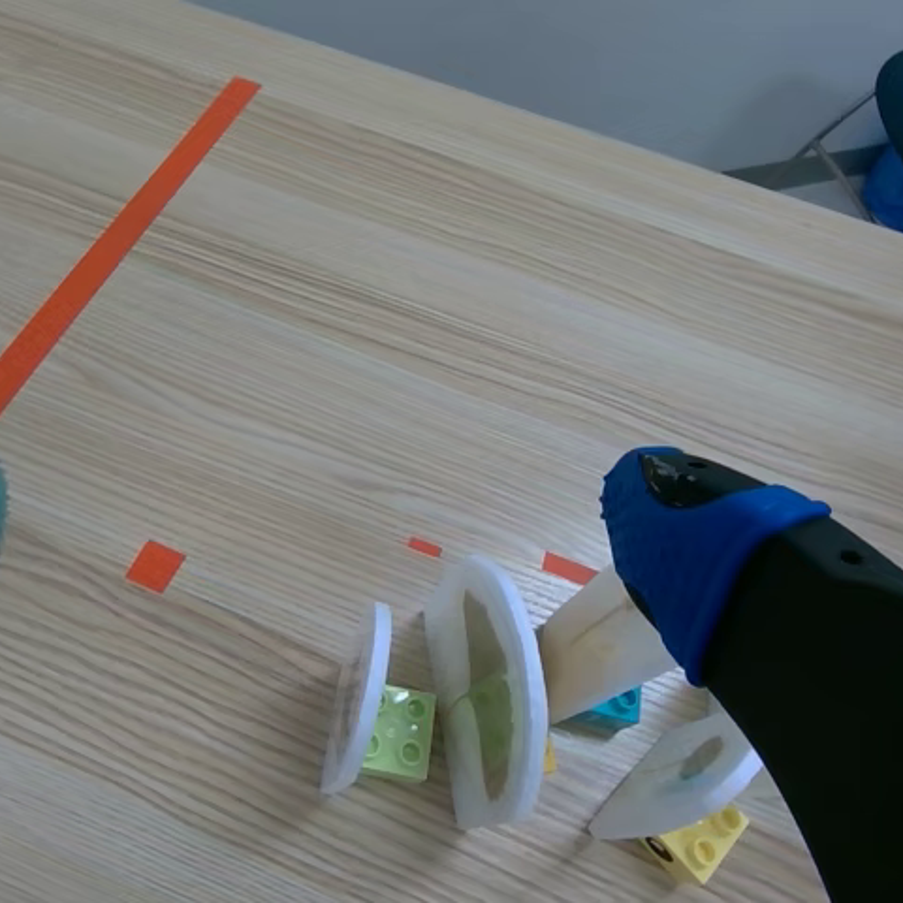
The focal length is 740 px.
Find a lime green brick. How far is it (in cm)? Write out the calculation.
Location: (403, 730)
Opposite edges: (393, 778), (411, 689)
Size in the image = √((411 − 393)² + (778 − 689)²) = 91 px
Physical size ≈ 3.3 cm
Distance = focal length × physical size / size in the image = 740 × 3.3 / 91 = 26.8 cm
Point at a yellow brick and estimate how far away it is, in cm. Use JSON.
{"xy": [706, 841], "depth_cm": 27.3}
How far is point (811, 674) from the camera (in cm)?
7.9
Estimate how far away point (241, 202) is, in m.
0.437
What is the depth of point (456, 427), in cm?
37.4
